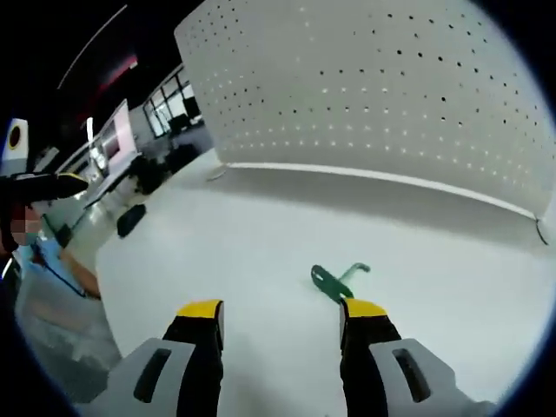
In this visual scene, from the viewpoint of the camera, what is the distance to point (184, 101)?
2174 millimetres

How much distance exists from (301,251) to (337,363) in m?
0.11

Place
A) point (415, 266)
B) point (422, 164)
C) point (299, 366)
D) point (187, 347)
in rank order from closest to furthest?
1. point (187, 347)
2. point (299, 366)
3. point (415, 266)
4. point (422, 164)

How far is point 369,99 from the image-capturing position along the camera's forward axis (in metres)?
0.17

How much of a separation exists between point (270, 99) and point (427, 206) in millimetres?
264

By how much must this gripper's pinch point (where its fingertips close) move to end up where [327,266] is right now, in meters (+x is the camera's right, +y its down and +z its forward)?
(0.030, -0.009, 0.032)

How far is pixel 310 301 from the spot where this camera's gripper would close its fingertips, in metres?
0.02

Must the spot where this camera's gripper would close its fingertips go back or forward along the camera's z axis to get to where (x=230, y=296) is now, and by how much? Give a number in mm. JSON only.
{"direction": "forward", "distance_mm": 30}

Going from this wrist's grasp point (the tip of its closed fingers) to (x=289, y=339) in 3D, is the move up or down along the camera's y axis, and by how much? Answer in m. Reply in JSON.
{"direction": "down", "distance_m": 0.039}

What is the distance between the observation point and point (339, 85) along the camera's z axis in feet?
0.59

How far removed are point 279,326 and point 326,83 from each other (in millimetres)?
268

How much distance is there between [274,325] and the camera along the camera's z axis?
5.06 inches

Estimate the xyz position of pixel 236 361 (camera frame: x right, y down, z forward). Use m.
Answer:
(-0.035, 0.115, 0.108)

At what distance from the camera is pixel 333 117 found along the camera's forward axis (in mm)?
215

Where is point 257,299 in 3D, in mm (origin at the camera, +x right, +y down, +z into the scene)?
(-21, 74, 151)

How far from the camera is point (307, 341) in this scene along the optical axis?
0.11 m

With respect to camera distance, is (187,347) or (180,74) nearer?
(187,347)

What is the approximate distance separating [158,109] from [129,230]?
19.885ft

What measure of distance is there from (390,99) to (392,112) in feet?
0.06

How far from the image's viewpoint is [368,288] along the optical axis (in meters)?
0.13

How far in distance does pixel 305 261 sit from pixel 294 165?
18.8 centimetres

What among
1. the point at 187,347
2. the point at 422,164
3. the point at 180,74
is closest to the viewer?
the point at 187,347

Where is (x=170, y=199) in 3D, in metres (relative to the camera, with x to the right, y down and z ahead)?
(-0.253, -0.037, 0.366)

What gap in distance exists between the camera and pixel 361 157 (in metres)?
0.23

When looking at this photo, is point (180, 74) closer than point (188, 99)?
No

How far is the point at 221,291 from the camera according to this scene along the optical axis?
0.16 meters

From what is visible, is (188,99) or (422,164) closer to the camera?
(422,164)
